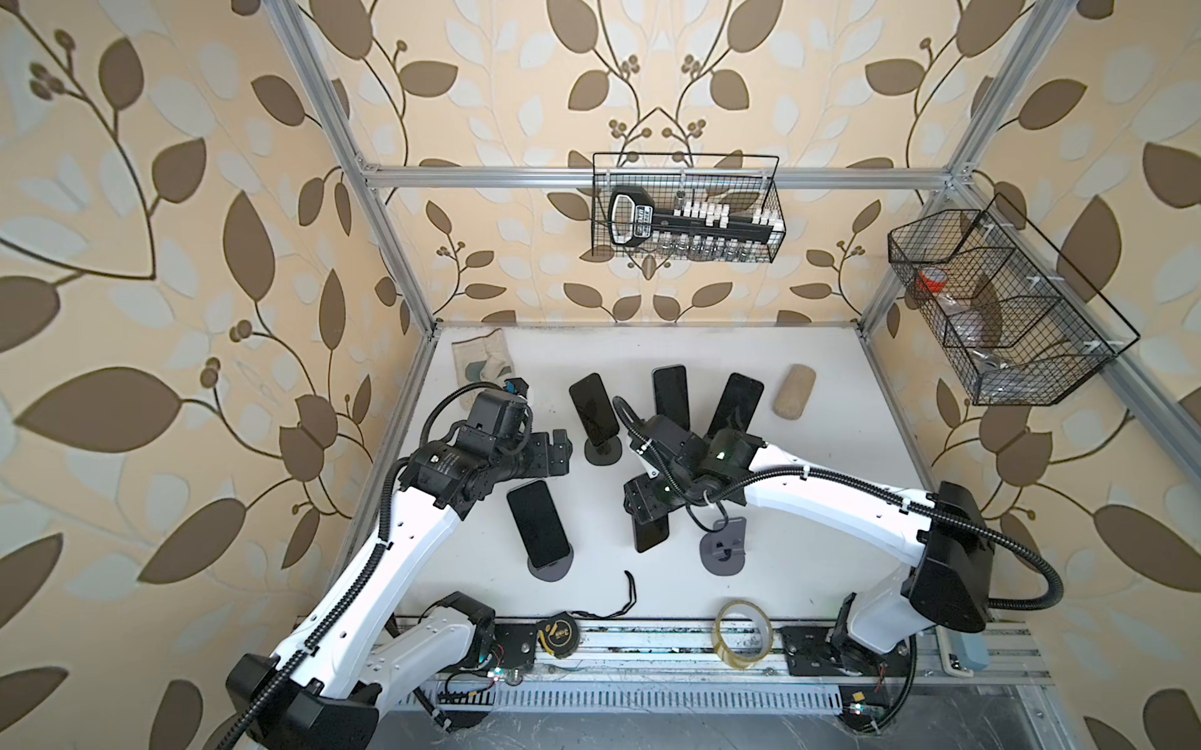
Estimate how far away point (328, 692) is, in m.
0.38
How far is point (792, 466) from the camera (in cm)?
51.7
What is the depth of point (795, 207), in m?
1.00
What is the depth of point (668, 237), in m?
0.89
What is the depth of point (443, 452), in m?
0.51
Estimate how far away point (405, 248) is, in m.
1.09
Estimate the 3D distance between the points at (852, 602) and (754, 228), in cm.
62.2
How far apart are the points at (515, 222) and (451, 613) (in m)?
0.78
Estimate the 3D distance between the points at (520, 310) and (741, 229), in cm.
63.9
